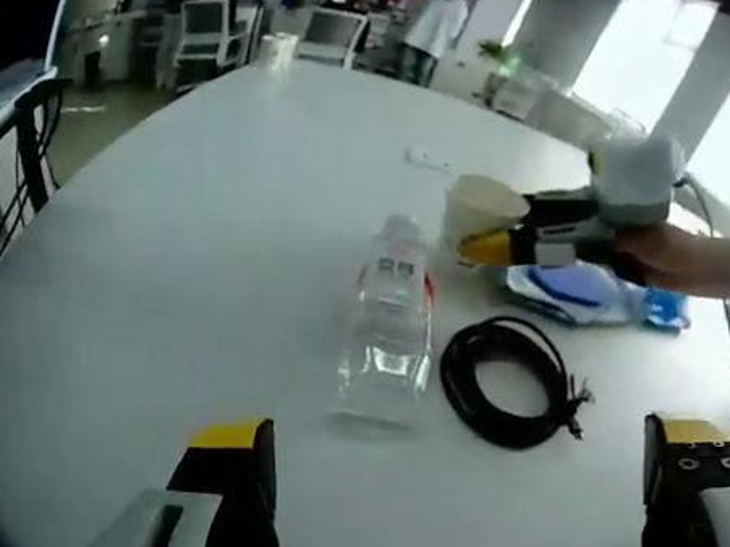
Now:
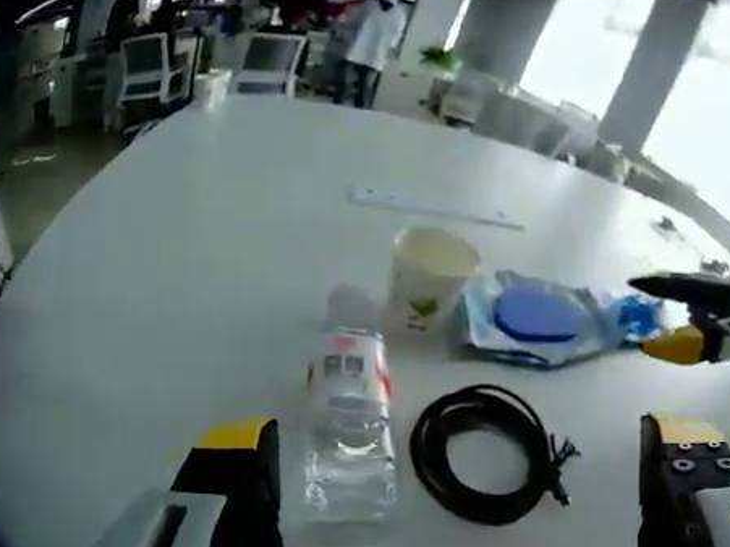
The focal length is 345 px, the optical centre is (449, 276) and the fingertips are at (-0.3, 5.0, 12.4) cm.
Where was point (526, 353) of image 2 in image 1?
[556, 307]
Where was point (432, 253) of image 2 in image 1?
[485, 196]
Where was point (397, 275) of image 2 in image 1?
[449, 216]
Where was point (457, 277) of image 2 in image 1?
[505, 218]
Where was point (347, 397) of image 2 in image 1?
[396, 294]
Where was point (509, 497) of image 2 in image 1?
[529, 421]
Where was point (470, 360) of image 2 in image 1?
[504, 303]
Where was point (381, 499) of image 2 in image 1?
[408, 403]
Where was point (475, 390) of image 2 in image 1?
[507, 324]
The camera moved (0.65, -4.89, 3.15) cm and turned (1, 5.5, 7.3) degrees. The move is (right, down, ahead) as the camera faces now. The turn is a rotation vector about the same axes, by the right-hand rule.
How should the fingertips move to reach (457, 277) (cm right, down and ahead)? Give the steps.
Same point in image 1: (505, 218)
Lens distortion: small
Without the rotation = (505, 218) rotated by (-1, -5.5, -7.3) degrees = (464, 220)
Shift in y = 220 - 277 = -57 px
Pixels from centre = 220 - 276 = -56 px
Depth = (focal length × move down - pixels from centre × move ahead) / shift = (345 × (-4.89) - (-56) × 3.15) / (-57) = (-1687.05 - (-176.4)) / (-57) = -1510.65 / (-57) = 26.5 cm
Right of the camera = (x - centre x) × depth / focal length = (457 - 449) × 26.5 / 345 = 0.6 cm
Down from the camera = (y - centre y) × depth / focal length = (277 - 276) × 26.5 / 345 = 0.1 cm
From the fingertips = (right, down, depth) - fingertips = (0.6, 0.1, 26.5) - (-0.3, 5.0, 12.4) = (0.9, -4.9, 14.1) cm
If I closed now, would that point be between the fingertips? no
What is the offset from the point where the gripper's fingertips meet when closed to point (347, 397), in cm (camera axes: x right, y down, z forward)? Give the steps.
Same point in image 1: (396, 294)
Lens distortion: too large to triangulate
Estimated depth ≈ 18.0 cm
Right of the camera ≈ -5.7 cm
Down from the camera ≈ 6.8 cm
From the fingertips = (right, down, depth) - fingertips = (-5.7, 6.8, 18.0) - (-0.3, 5.0, 12.4) = (-5.4, 1.8, 5.6) cm
If I closed now, would that point be between the fingertips? no
